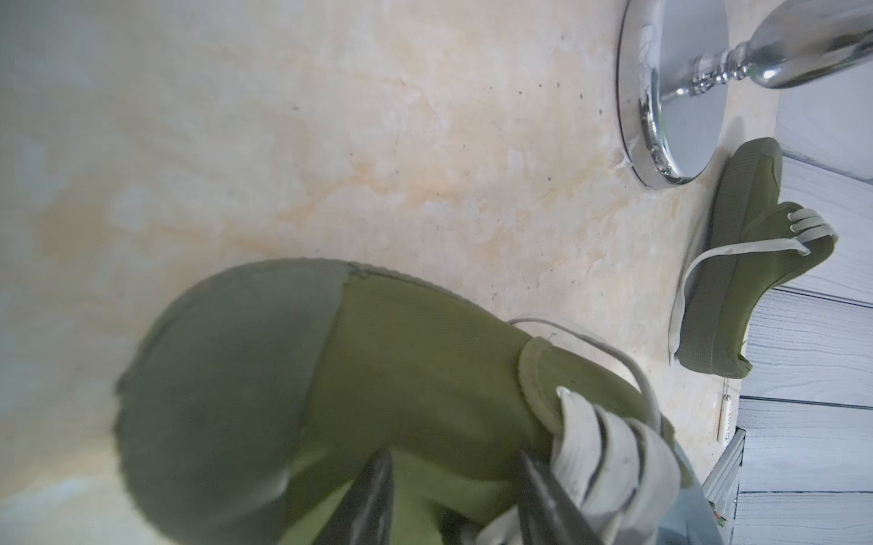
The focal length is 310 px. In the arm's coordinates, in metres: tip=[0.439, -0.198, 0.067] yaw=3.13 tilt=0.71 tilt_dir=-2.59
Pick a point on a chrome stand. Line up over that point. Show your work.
Chrome stand: at (671, 94)
Spot straight below the gripper: (378, 395)
Gap right in the picture ≈ 0.207 m
Gap up in the picture ≈ 0.159 m
Picture right, in the arm's axes = (cos(yaw), sin(yaw)) = (cos(3.13), sin(3.13)) = (-1.000, 0.012)
Picture up, in the arm's axes = (-sin(yaw), cos(yaw)) = (-0.012, -1.000)
Move = gap right × picture right + gap up × picture up = 0.207 × (-1.000, 0.012) + 0.159 × (-0.012, -1.000) = (-0.209, -0.157) m
New position = tip + move = (0.439, -0.198) + (-0.209, -0.157) = (0.230, -0.355) m
Length of the move = √((-0.209)² + (-0.157)²) = 0.261 m
Lined up before moving (within 0.02 m)? 0.261 ≥ 0.02, so no
